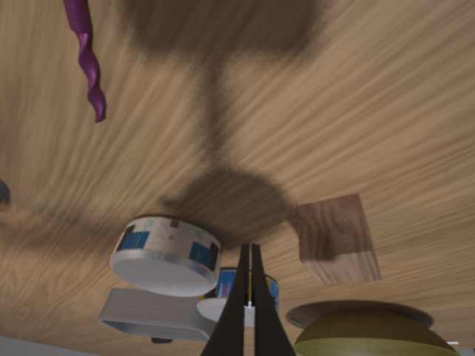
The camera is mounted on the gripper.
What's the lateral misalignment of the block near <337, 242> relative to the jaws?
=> Right: 47mm.
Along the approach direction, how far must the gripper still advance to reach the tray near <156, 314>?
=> ~68mm.
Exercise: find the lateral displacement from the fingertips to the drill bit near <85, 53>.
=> Left: 66mm.
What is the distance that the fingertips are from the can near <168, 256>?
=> ~75mm.
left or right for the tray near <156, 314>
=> Left.
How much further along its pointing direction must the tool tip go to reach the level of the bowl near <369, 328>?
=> ~35mm.
